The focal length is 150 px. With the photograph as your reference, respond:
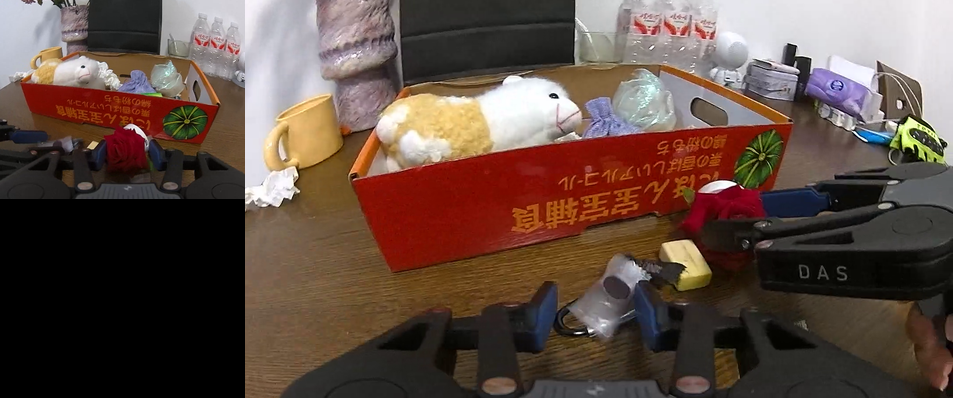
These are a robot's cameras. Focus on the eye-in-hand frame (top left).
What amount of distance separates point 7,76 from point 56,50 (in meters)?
0.971

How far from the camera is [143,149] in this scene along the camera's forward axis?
14.4 centimetres

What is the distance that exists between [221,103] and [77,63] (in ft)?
1.078

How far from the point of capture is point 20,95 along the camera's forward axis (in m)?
0.332

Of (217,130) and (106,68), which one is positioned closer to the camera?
(217,130)

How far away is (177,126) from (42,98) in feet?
0.707

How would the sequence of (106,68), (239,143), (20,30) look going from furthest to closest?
(20,30), (106,68), (239,143)

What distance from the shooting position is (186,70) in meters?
0.353

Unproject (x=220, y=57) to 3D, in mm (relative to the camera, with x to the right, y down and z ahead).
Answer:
(347, -156, 416)

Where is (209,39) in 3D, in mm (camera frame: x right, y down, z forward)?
(298, -214, 409)

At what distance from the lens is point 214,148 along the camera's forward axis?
0.583 feet

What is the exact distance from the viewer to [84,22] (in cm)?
49.4

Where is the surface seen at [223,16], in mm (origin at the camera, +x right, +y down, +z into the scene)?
(369, -319, 375)

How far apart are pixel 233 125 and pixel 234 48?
32.8 cm

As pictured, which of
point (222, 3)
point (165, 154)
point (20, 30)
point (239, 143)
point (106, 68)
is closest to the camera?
point (165, 154)

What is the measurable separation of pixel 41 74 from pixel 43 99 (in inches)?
1.70

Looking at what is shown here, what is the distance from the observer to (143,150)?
0.143 meters

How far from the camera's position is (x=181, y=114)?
16.8 centimetres

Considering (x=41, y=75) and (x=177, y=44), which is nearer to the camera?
(x=41, y=75)

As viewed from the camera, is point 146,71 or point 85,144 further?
point 146,71

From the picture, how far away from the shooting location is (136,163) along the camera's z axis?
0.452ft

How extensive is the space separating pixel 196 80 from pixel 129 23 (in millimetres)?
287

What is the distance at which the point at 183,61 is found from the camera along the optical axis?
34.2cm
